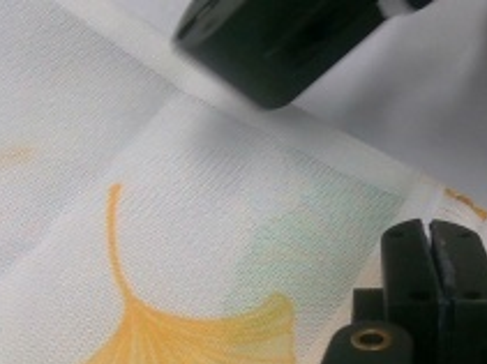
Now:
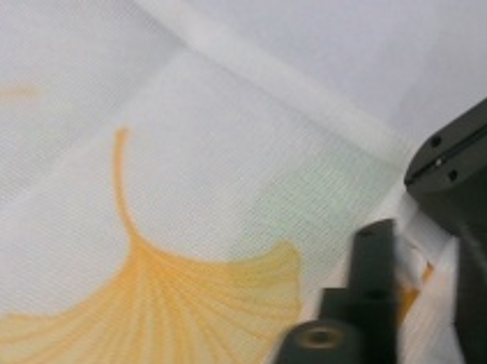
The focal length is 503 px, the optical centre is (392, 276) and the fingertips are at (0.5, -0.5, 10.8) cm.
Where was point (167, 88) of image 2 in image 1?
[159, 137]
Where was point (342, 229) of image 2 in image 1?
[337, 274]
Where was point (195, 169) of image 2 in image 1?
[187, 221]
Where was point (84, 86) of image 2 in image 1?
[77, 143]
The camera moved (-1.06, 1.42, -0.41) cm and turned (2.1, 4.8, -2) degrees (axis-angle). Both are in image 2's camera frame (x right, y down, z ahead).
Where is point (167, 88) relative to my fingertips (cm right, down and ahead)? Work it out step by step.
Match in image 1: (159, 137)
Lens distortion: small
Without the rotation = (159, 137) rotated by (-2.1, -4.8, 2) degrees = (113, 142)
Shift in x = 113 - 167 = -54 px
Pixels from centre = 113 - 392 = -279 px
Depth = (focal length * move right - pixels from centre * move ahead) / shift = (503 * (-1.06) - (-279) * (-0.41)) / (-54) = (-533.18 - 114.39) / (-54) = -647.57 / (-54) = 12.0 cm
Right of the camera = (x - centre x) * depth / focal length = (167 - 392) * 12.0 / 503 = -5.4 cm
Down from the camera = (y - centre y) * depth / focal length = (88 - 276) * 12.0 / 503 = -4.5 cm
From the fingertips = (right, down, depth) - fingertips = (-5.4, -4.5, 12.0) - (0.5, -0.5, 10.8) = (-5.9, -4.0, 1.2) cm
Between the fingers? no
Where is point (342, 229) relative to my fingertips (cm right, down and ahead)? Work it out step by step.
Match in image 1: (337, 274)
Lens distortion: small
Without the rotation = (337, 274) rotated by (-2.1, -4.8, 2) degrees = (294, 290)
Shift in y = 290 - 229 = 61 px
Pixels from centre = 290 - 276 = 14 px
Depth = (focal length * move down - pixels from centre * move ahead) / shift = (503 * 1.42 - 14 * (-0.41)) / 61 = (714.26 - (-5.74)) / 61 = 720 / 61 = 11.8 cm
Right of the camera = (x - centre x) * depth / focal length = (342 - 392) * 11.8 / 503 = -1.2 cm
Down from the camera = (y - centre y) * depth / focal length = (229 - 276) * 11.8 / 503 = -1.1 cm
From the fingertips = (right, down, depth) - fingertips = (-1.2, -1.1, 11.8) - (0.5, -0.5, 10.8) = (-1.7, -0.6, 1.0) cm
Between the fingers? maybe
